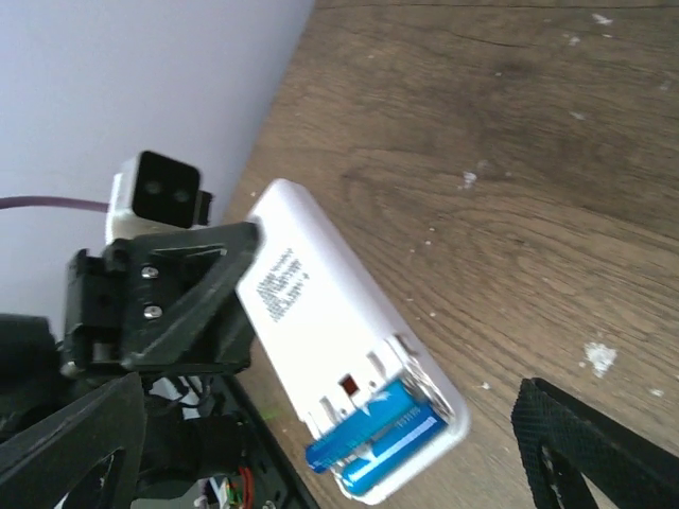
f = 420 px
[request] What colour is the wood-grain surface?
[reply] Brown
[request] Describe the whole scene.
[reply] A white handheld device with its battery compartment open is held by a black robotic gripper above a brown wood-grain surface. Two dark gripper fingers reach in from the lower corners, and a small camera-like module with a cable is on the left. The surface has some pale specks and marks, and a plain pale area fills the upper left.
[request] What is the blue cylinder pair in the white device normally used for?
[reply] Supplying electrical power
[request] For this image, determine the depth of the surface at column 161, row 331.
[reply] about 19cm
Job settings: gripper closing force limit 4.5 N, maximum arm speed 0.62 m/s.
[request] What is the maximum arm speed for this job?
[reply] 0.62 m/s
